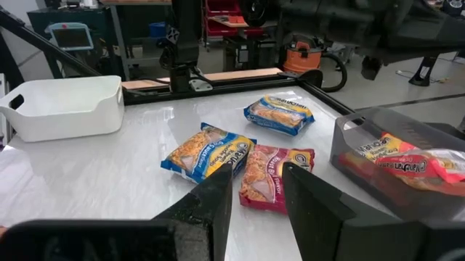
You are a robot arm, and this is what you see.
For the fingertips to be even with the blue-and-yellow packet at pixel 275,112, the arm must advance 39.9 cm.
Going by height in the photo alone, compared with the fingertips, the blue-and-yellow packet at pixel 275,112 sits higher.
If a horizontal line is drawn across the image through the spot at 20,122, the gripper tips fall below it.
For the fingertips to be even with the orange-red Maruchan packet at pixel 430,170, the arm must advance 14.5 cm.
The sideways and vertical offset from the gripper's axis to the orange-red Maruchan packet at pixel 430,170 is 22.1 cm right and 8.3 cm down.
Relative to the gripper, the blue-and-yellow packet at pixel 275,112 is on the right.
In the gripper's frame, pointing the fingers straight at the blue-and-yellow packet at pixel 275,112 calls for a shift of 7.8 cm right and 8.6 cm down.
